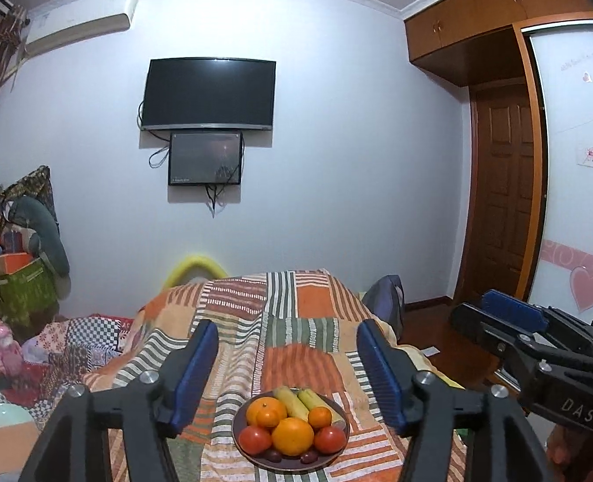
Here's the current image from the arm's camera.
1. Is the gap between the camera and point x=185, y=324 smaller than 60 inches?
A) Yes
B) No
A) Yes
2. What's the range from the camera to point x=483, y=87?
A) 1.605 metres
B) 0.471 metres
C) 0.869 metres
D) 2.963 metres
A) 1.605 metres
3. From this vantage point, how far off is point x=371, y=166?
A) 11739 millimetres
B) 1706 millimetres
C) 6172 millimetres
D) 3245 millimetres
B) 1706 millimetres
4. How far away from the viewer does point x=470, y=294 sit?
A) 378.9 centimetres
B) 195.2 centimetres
B) 195.2 centimetres
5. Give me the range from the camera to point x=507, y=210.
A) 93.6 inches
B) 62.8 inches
B) 62.8 inches
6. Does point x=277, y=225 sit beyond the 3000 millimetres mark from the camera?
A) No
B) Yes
A) No
